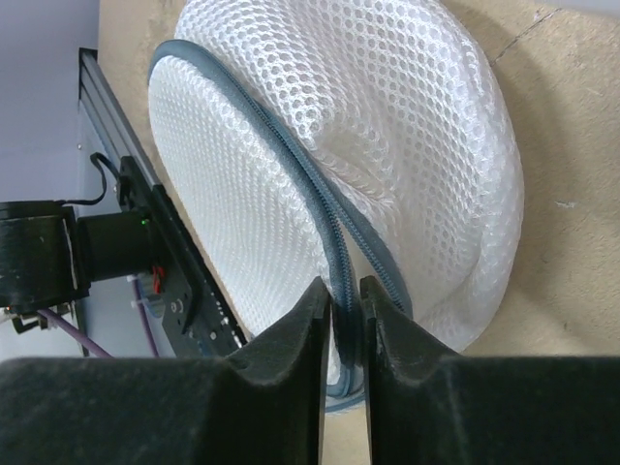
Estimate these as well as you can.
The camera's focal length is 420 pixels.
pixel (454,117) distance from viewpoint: 0.130 metres.
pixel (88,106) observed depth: 0.583 metres.
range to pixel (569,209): 0.131 metres.
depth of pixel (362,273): 0.131 metres.
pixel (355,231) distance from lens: 0.122 metres.
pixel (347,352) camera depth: 0.123 metres.
